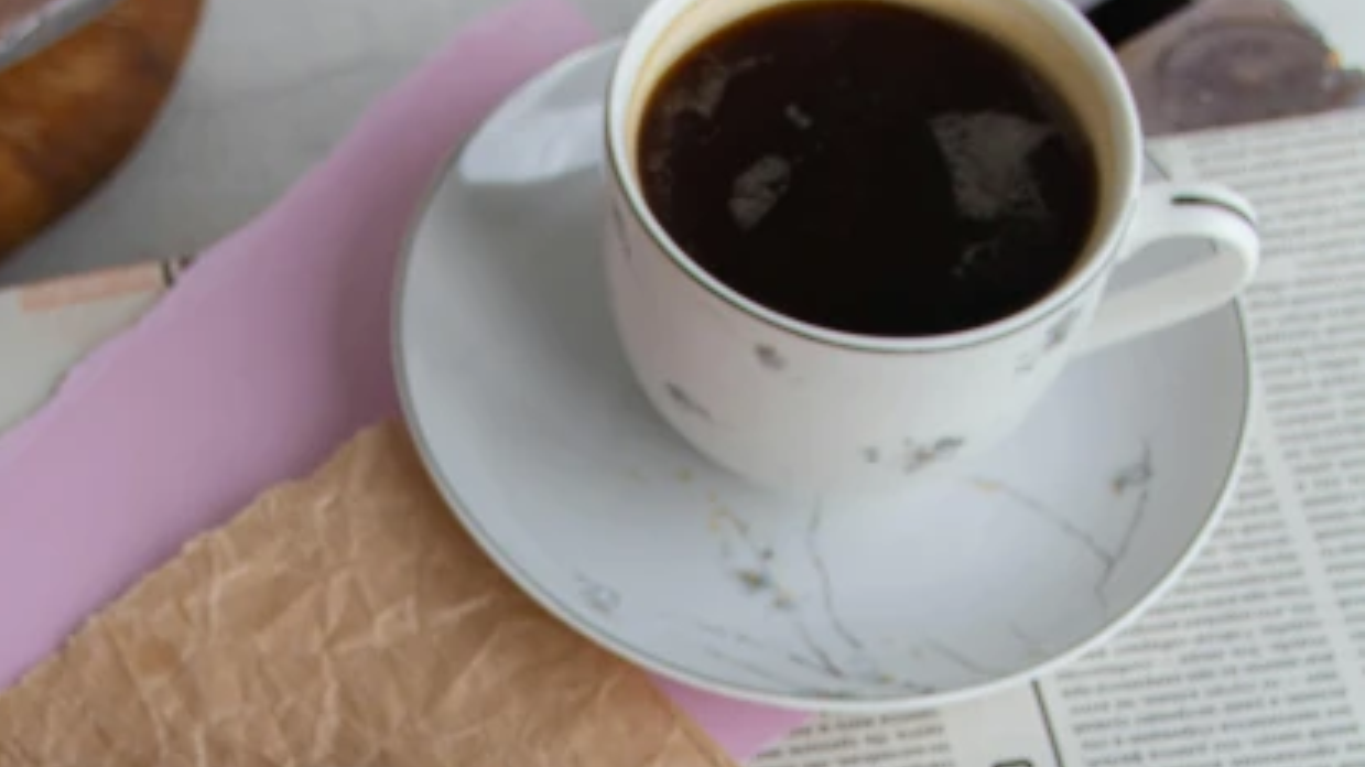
What's the z-distance of the pink paper sheet at [193, 418] from the camera?
A: 13 inches
B: 26 inches
-> B: 26 inches
Could you tell me how far apart the white coffee cup at [851, 375] and the pink paper sheet at [193, 418] really are?
A: 5 inches
B: 17 inches
C: 9 inches
-> A: 5 inches
Checking: how far is the white coffee cup at [851, 375] from my camera right now?
A: 23 inches
B: 10 inches
C: 16 inches
-> A: 23 inches
